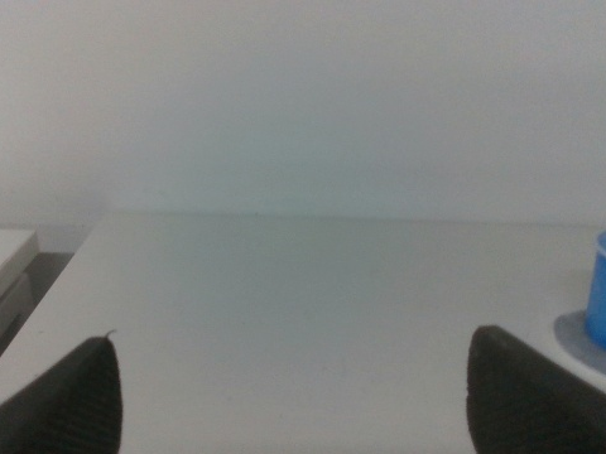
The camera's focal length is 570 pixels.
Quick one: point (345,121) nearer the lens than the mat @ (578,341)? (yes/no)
no
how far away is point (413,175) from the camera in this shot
0.629 meters
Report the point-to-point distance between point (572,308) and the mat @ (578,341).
0.053 meters
